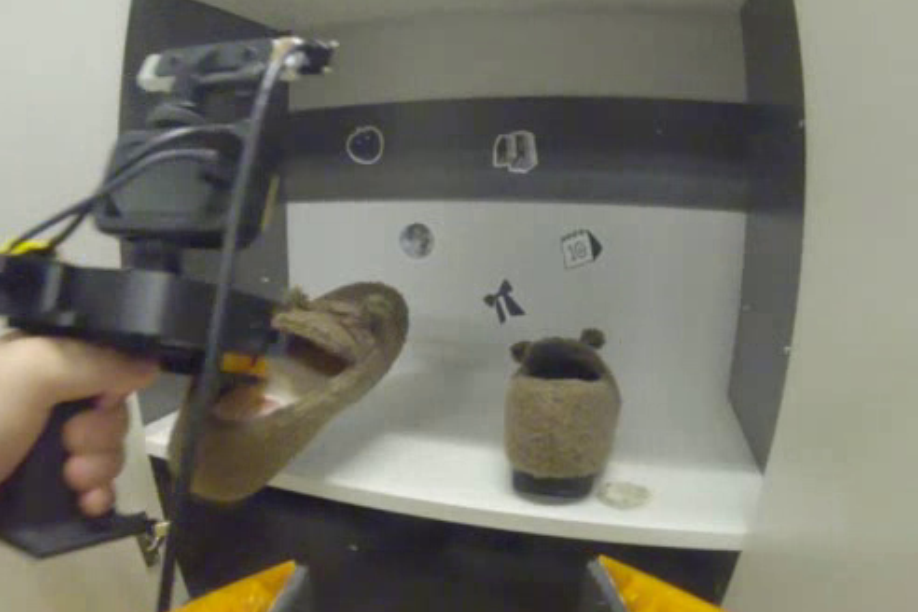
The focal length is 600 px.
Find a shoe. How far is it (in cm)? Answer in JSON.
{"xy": [564, 387], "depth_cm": 33.7}
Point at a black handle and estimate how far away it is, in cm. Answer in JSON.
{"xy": [34, 517], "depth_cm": 16.2}
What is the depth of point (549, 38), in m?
0.516
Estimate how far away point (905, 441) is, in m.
0.166
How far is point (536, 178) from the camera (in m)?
0.557
